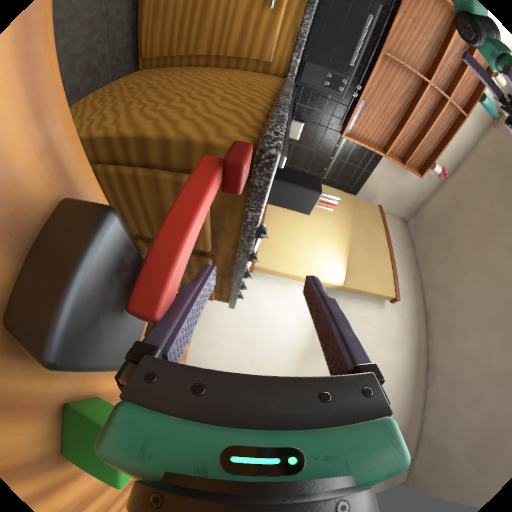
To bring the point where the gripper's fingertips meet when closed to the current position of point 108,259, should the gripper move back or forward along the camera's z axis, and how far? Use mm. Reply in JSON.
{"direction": "back", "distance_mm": 94}

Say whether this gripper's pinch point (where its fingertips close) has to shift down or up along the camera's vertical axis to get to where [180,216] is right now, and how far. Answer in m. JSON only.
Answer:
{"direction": "up", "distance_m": 0.043}

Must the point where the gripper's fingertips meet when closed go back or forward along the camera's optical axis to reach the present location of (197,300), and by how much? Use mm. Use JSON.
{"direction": "back", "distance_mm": 53}

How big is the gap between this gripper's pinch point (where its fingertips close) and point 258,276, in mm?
1437

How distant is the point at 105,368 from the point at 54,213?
0.08 metres

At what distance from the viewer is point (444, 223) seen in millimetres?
1610

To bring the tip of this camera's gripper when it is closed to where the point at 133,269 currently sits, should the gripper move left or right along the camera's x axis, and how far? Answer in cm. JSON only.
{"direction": "left", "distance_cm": 7.1}

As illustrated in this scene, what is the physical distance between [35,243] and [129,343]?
0.08m

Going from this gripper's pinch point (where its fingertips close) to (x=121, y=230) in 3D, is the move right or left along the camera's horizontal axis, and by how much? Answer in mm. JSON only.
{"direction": "left", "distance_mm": 65}

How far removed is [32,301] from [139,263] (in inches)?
2.58

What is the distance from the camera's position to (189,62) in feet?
2.12

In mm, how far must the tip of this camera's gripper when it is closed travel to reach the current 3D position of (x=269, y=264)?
1296

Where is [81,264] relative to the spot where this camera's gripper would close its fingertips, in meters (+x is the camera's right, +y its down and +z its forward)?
(-0.070, -0.016, -0.110)

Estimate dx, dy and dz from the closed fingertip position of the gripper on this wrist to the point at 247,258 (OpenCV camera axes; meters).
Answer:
(-0.029, -0.012, 0.432)

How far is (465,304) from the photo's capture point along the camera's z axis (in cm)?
115.7

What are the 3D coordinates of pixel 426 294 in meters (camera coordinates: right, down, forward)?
(1.957, 0.442, 1.737)

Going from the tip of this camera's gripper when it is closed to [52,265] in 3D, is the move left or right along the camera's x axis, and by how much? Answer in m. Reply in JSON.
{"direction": "left", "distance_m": 0.085}

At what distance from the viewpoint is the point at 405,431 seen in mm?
1036

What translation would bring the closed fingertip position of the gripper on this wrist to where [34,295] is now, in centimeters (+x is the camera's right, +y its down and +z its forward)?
(-9.1, -0.4, -12.2)

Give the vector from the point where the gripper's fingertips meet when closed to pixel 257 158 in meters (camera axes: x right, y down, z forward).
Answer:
(-0.001, -0.179, 0.140)
